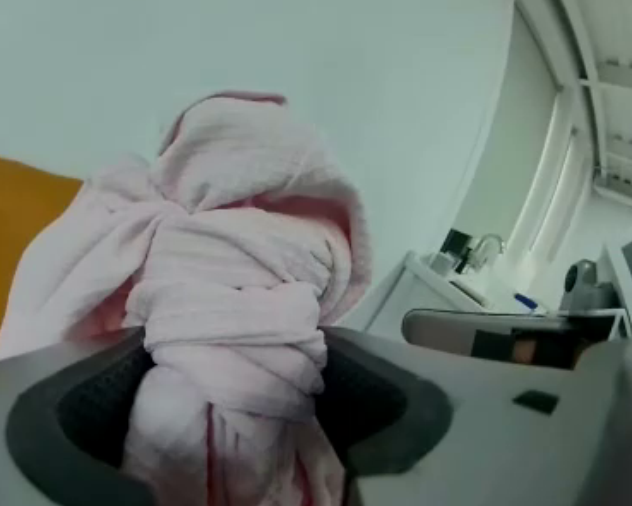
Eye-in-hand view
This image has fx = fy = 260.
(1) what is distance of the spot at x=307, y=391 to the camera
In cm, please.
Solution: 10.3 centimeters
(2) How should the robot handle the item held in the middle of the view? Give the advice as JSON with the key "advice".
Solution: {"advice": "Keep a steady grip on the bunched fabric, move slowly, and keep the loose folds from snagging on anything nearby."}
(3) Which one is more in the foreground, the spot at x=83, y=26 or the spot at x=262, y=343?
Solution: The spot at x=262, y=343
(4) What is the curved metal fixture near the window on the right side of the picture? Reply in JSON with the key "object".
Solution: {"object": "faucet"}
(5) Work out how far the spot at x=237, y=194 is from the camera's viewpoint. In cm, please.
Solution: 9.5 centimeters
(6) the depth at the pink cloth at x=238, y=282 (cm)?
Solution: 9.3 centimeters
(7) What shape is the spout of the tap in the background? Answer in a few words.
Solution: Curved, like an arch
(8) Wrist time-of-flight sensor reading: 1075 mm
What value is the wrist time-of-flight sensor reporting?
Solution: The wrist time-of-flight sensor is reporting 1075 mm.
